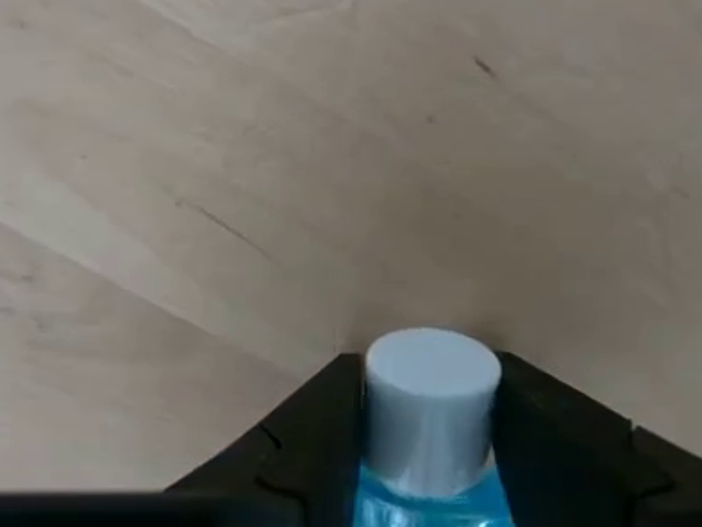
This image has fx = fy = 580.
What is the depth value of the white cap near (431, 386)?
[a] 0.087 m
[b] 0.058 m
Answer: a
